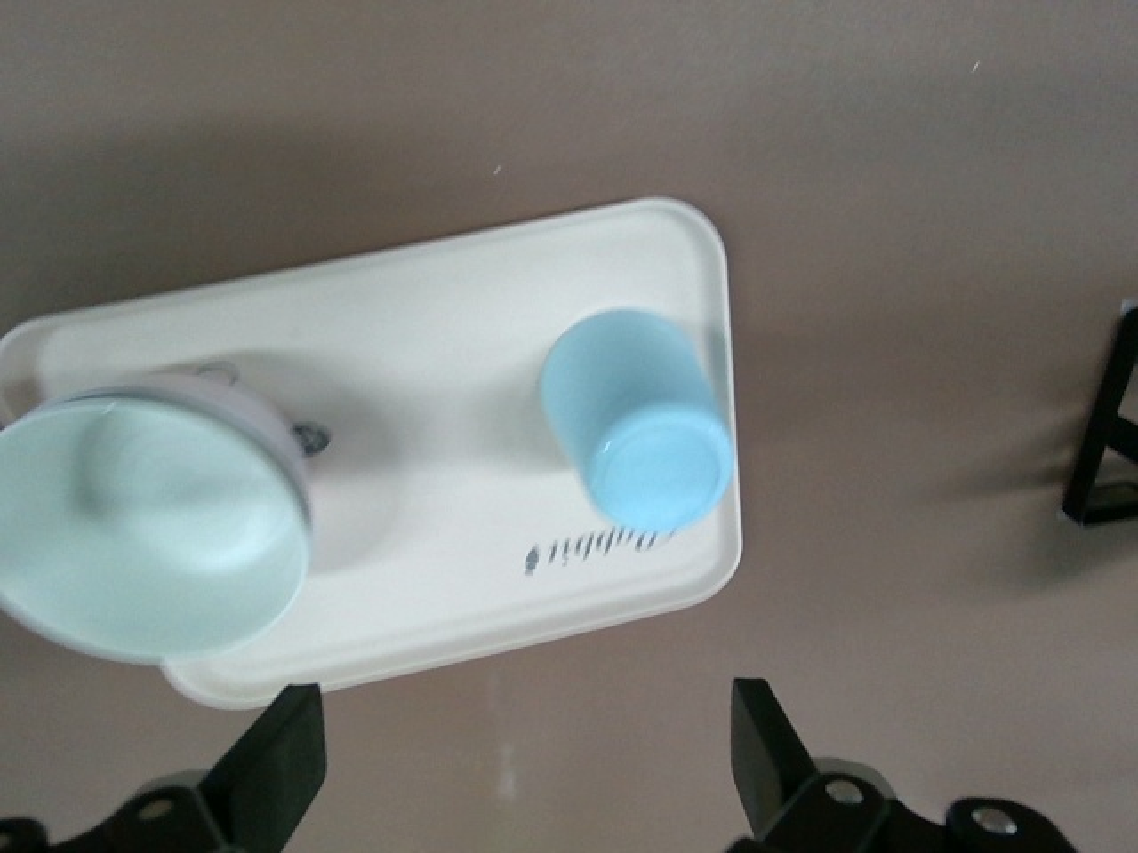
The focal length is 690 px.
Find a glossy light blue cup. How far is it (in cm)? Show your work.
Position in the image: (633, 416)
Endpoints: (566, 453), (711, 389)
Size in pixels = sqrt((711 - 566)^2 + (453 - 389)^2) = 158 px
Physical size ≈ 6.1 cm
Distance = focal length * physical size / size in pixels = 690 * 6.1 / 158 = 26.6 cm
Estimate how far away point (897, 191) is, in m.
0.305
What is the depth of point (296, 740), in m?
0.136
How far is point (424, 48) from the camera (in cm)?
25.3
